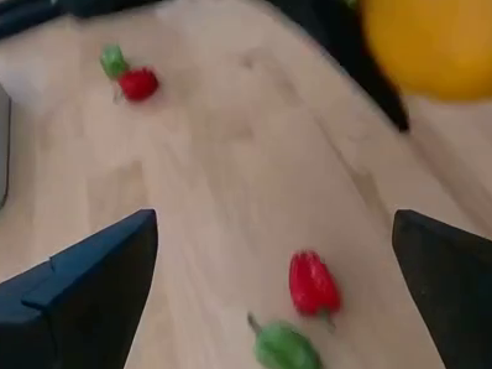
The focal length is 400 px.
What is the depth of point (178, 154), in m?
0.321
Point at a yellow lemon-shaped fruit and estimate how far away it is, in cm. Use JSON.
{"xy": [472, 0], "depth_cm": 8.6}
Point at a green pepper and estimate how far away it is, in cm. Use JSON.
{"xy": [286, 353], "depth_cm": 20.0}
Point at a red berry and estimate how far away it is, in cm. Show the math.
Location: (137, 81)
Edge pixels: (124, 92), (153, 74)
Apparent span = sqrt((153 - 124)**2 + (92 - 74)**2) = 34 px
Real span ~ 3.1 cm
Distance from the camera = focal length * real span / apparent span = 400 * 3.1 / 34 = 36.5 cm
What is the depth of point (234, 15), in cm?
42.3
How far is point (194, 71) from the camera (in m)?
0.382
